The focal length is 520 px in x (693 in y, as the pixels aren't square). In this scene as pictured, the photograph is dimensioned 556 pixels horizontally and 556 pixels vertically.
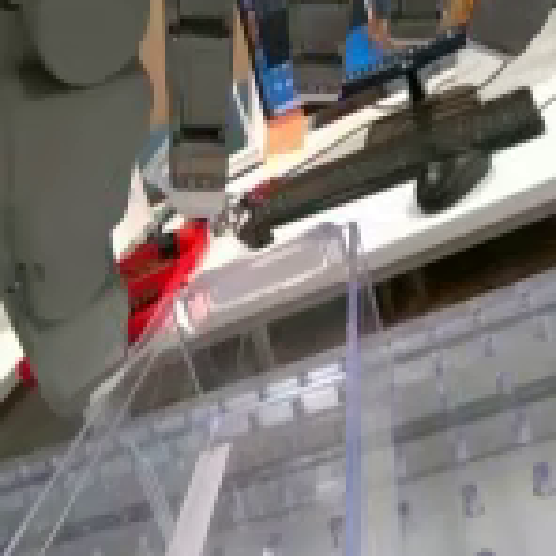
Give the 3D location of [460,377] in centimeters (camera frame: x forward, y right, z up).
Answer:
(24.4, 8.6, -3.5)

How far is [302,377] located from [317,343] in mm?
17

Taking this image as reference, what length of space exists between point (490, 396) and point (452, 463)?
34mm

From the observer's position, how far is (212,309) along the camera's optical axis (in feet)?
0.909

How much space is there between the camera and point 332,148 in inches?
41.03

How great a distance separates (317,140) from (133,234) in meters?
0.454

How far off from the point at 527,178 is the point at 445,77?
550 millimetres

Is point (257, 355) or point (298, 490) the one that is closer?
point (298, 490)

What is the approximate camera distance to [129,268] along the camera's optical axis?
879mm

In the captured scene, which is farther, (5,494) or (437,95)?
(437,95)

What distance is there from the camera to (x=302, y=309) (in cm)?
26.8

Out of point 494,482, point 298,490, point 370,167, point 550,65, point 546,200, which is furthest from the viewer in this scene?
point 550,65

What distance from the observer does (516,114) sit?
682 mm

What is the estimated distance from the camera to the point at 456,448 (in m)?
0.217

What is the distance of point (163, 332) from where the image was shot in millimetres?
264

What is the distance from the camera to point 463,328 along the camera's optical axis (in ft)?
0.885

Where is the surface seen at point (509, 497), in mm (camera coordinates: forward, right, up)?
(188, 83, -59)

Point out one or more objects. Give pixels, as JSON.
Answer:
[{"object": "clear container", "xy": [347, 448]}]
